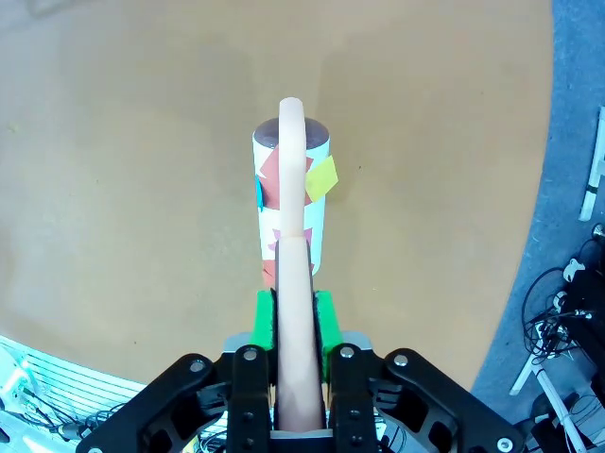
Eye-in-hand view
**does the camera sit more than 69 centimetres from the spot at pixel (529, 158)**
Nope.

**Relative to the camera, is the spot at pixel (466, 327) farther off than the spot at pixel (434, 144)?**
Yep.

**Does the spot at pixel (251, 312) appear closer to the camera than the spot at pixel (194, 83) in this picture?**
Nope.

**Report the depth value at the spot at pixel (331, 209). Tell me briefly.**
Roughly 32.4 centimetres from the viewpoint.

